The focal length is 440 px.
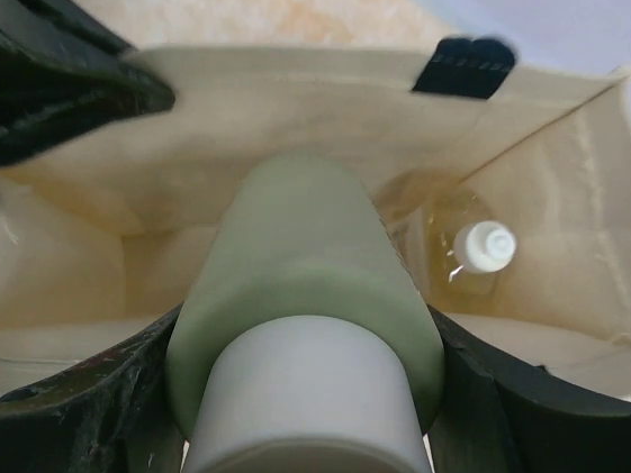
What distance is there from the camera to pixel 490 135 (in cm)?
26.1

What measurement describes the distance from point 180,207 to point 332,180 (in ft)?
0.697

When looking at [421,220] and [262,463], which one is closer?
[262,463]

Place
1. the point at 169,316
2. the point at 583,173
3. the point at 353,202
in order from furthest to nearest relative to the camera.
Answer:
1. the point at 583,173
2. the point at 353,202
3. the point at 169,316

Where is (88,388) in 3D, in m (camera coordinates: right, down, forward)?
(-0.039, 0.026, 0.075)

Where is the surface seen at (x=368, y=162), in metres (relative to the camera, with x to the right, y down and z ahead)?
(0.036, -0.050, 0.299)

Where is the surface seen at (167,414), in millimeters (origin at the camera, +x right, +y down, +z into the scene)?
(-33, 40, 97)

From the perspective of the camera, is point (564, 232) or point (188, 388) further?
point (564, 232)

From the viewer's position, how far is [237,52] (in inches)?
7.45

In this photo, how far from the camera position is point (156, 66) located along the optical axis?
186 millimetres

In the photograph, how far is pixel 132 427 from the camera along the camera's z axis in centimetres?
7.9

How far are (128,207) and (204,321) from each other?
0.838 ft

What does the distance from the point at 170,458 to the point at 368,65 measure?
0.174m

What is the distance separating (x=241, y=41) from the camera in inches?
17.39

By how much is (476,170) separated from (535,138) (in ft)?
0.181

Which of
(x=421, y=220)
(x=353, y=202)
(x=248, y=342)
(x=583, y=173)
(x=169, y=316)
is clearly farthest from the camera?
(x=421, y=220)

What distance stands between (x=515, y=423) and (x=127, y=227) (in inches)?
13.65

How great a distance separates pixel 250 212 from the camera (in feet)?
0.453

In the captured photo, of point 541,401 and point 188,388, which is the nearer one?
point 541,401

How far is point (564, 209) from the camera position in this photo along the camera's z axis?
244mm

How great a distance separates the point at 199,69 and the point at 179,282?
24.7 cm

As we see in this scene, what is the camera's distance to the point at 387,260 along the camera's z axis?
10.9 cm

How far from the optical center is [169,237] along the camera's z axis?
404 millimetres
